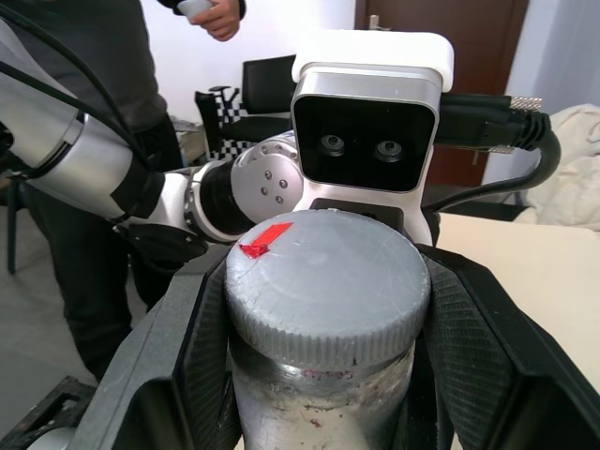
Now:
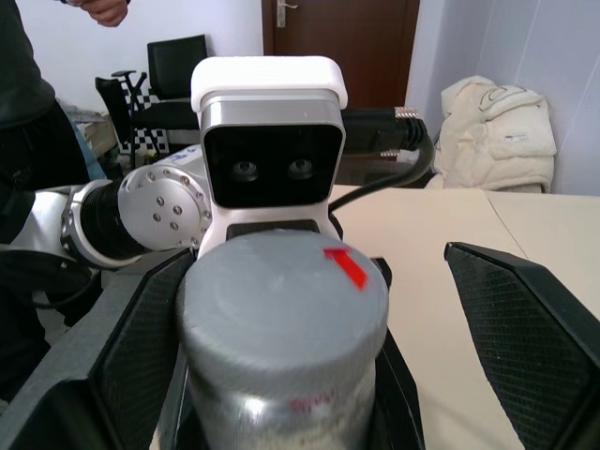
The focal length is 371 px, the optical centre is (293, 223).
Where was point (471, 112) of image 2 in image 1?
[577, 144]
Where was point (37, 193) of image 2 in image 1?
[166, 174]
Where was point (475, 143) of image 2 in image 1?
[581, 178]
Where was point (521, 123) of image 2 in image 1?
out of view
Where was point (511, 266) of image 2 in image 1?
on the gripper
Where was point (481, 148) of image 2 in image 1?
[587, 184]
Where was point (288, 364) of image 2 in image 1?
moved
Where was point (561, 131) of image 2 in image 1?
out of view
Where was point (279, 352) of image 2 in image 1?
moved
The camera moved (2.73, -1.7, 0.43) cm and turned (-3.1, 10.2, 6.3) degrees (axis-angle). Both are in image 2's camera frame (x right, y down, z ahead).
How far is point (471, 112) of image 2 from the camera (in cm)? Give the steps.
In image 1: (577, 144)
Lens distortion: small
Without the rotation = (577, 144) rotated by (3.1, -10.2, -6.3) degrees = (477, 108)
Shift in x = 477 - 471 = 6 px, too small to triangulate
Depth by eye ~ 115.4 cm
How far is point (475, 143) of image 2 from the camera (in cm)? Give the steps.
In image 1: (581, 178)
Lens distortion: small
Without the rotation = (581, 178) rotated by (3.1, -10.2, -6.3) degrees = (483, 139)
Shift in x = 483 - 475 = 8 px, too small to triangulate
Depth by eye ~ 105.7 cm
